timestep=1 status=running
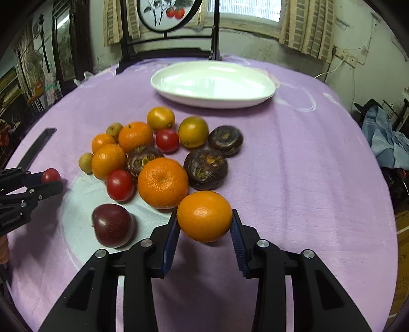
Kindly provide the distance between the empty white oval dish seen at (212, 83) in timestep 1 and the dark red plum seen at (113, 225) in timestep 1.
33.3 centimetres
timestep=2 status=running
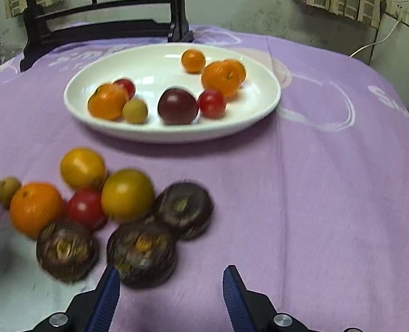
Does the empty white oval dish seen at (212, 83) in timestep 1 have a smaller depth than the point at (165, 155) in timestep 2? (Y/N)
N
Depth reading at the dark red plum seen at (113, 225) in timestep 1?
10.1 centimetres
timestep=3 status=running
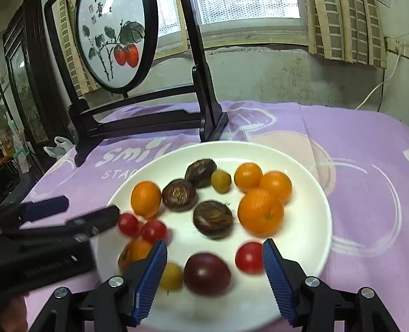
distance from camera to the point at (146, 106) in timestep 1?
25.3 centimetres
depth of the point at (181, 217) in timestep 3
23.3 centimetres
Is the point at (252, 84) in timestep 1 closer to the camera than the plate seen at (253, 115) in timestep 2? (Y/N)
N
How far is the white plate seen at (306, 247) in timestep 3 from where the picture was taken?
15.6 centimetres
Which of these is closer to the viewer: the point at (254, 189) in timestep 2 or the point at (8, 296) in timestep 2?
the point at (8, 296) in timestep 2
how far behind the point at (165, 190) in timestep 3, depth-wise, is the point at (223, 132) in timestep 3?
13.7 centimetres
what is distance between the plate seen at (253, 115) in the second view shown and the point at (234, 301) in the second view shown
16.8 centimetres
